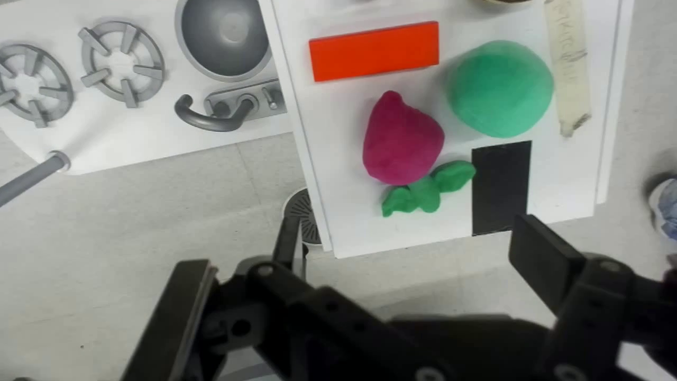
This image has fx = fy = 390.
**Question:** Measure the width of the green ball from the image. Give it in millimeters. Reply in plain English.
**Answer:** I'd estimate 65 mm.

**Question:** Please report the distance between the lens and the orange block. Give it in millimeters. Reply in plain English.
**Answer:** Roughly 275 mm from the viewpoint.

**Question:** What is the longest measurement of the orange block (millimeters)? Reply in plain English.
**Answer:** close to 91 mm

